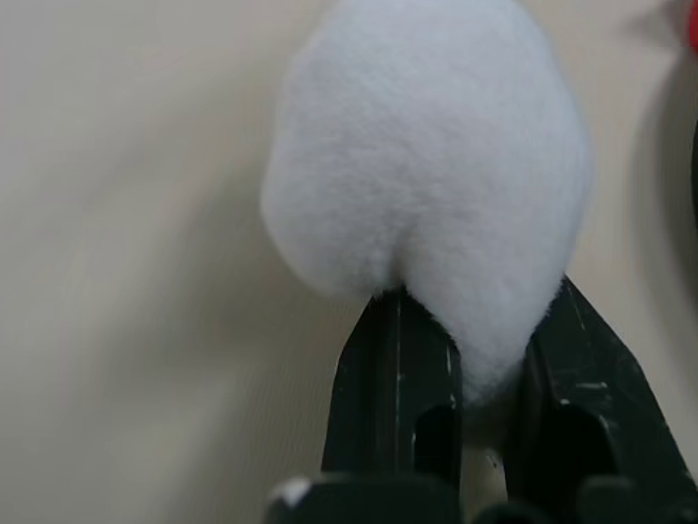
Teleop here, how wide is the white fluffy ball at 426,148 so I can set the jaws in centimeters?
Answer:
5cm
